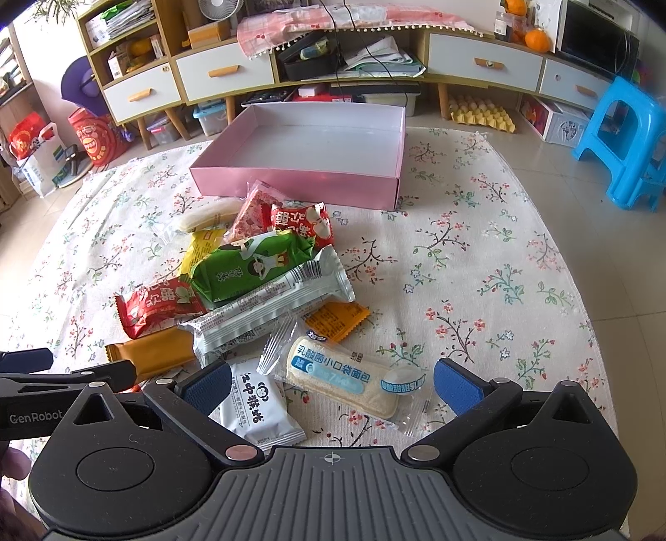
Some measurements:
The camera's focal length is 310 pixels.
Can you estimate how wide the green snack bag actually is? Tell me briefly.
Probably around 1.5 inches.
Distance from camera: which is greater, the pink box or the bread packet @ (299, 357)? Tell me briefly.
The pink box is further away.
